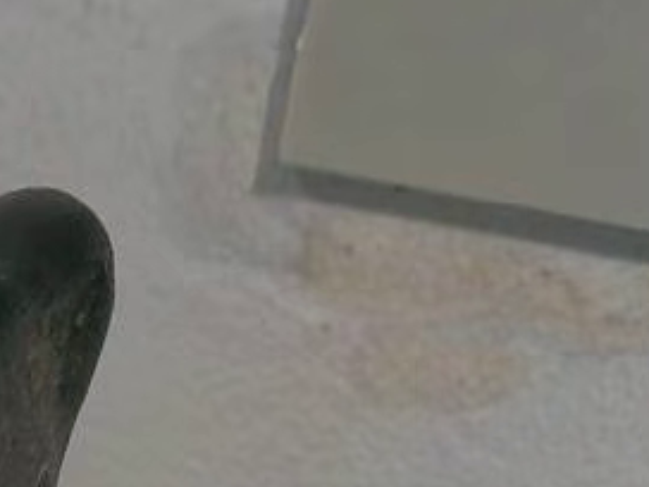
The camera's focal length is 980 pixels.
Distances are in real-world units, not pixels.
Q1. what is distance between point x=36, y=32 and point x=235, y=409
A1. That's roughly 9.9cm.

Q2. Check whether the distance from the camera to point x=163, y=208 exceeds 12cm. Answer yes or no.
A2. Yes.

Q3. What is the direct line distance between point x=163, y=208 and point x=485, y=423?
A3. Roughly 9.0cm.

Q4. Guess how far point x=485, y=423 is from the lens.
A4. 23.0cm.

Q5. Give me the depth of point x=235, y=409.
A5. The depth is 23.5cm.

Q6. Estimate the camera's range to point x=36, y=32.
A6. 19.2cm or so.

